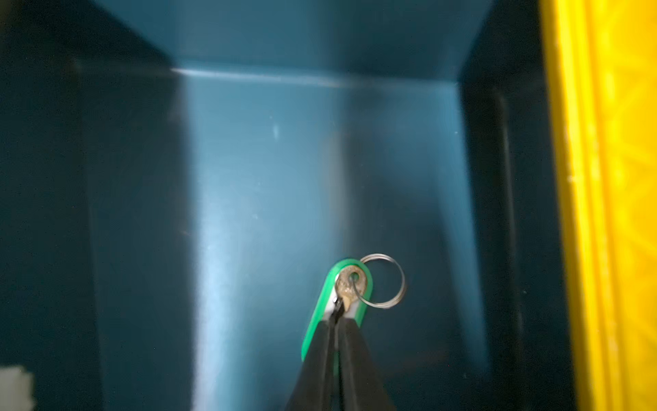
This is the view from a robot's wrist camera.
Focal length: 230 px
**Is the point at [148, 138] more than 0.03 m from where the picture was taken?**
yes

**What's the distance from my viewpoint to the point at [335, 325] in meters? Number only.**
0.091

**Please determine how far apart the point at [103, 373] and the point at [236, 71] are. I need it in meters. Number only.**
0.111

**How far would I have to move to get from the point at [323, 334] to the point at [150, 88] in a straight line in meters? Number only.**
0.105

